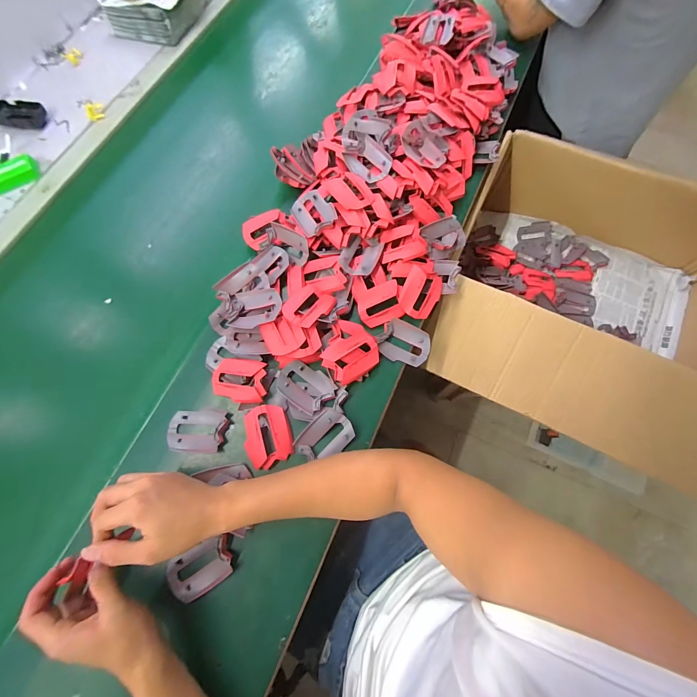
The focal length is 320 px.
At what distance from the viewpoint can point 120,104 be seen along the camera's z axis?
25.70 inches

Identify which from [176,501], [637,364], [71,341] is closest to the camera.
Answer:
[176,501]

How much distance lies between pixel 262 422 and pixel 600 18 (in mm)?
931

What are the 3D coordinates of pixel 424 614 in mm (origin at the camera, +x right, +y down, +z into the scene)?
(94, 328, 397)

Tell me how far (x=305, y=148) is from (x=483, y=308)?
1.333 feet

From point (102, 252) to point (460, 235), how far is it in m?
0.737

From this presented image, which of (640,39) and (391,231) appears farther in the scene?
(640,39)

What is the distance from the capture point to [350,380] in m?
0.455

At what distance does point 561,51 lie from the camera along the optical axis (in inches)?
26.02

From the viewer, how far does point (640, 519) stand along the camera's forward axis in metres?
0.962

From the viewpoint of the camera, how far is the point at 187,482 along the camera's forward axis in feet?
1.143

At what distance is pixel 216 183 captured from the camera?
893 mm

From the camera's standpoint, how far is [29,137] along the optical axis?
610 mm

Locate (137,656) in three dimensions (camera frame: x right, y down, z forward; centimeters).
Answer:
(-20.3, 29.6, 30.9)

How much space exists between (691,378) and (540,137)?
19.93 inches

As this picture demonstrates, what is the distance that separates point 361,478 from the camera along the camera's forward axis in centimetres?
38.2

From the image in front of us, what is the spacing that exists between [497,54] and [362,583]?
0.971m

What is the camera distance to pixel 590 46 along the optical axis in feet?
2.054

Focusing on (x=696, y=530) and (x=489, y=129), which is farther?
(x=696, y=530)

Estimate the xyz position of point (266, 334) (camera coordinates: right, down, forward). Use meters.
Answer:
(-0.117, -0.020, 0.460)

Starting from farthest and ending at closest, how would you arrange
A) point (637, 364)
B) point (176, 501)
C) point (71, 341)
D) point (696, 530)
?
point (696, 530)
point (71, 341)
point (637, 364)
point (176, 501)

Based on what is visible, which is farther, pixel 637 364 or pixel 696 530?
pixel 696 530

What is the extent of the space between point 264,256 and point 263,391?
213 mm
